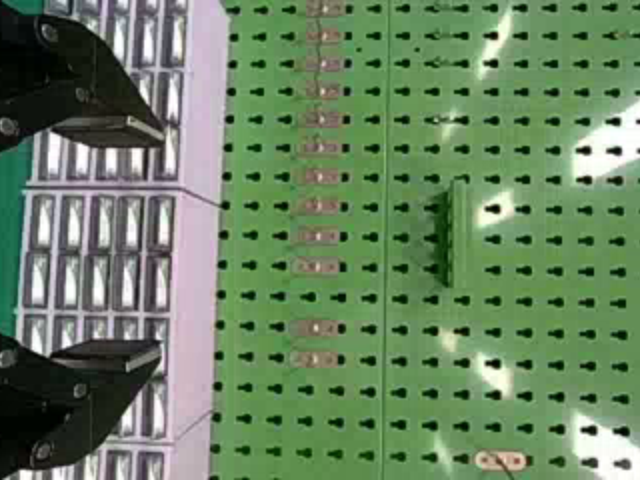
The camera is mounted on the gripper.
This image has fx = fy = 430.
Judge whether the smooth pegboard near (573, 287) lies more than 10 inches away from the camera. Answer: yes
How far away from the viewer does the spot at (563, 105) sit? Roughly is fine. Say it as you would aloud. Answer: twenty-seven inches
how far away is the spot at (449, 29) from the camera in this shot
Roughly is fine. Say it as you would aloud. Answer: twenty-eight inches
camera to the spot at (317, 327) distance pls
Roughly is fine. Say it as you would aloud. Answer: twenty-eight inches
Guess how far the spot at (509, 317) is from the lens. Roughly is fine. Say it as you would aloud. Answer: twenty-six inches
